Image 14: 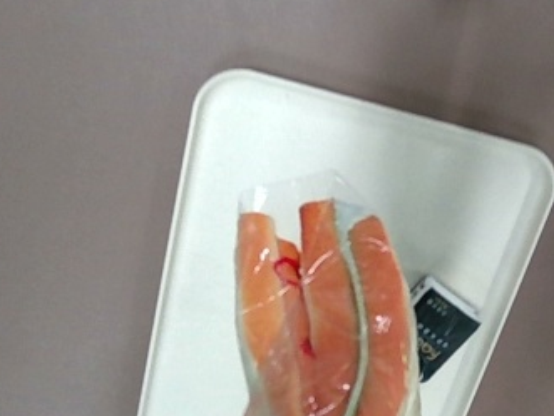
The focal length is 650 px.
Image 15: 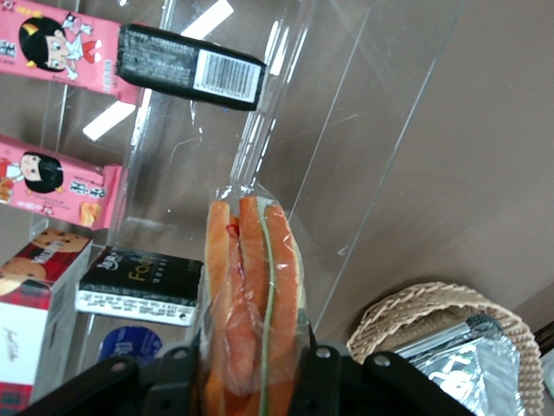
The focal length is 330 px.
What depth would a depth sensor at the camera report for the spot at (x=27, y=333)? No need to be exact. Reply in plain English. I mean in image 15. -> Maybe 246mm.
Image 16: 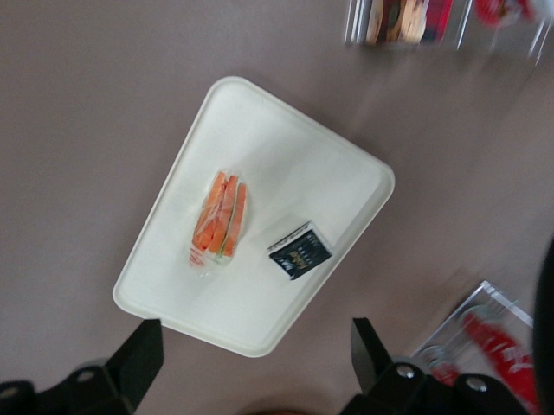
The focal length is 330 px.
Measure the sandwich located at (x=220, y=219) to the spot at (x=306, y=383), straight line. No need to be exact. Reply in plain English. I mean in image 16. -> approx 396mm
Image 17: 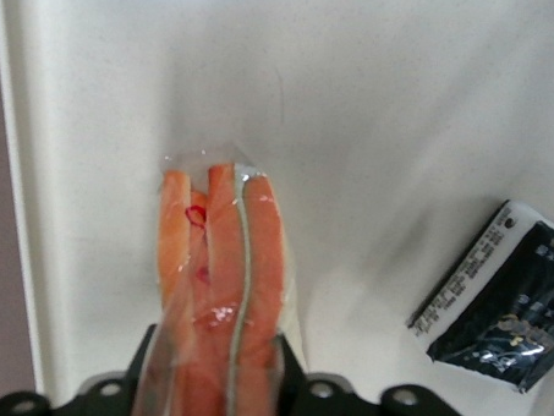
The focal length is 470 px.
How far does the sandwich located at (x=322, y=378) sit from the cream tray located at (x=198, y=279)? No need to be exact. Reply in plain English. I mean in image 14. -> I'd say 366mm.
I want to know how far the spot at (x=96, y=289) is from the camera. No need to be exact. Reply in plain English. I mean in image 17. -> Roughly 198mm from the viewpoint.
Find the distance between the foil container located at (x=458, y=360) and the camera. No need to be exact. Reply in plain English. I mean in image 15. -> 363mm or so.
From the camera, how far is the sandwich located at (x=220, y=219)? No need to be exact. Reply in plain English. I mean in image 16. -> I'd say 377mm.
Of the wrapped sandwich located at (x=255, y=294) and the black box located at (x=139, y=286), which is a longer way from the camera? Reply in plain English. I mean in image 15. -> My answer is the black box.
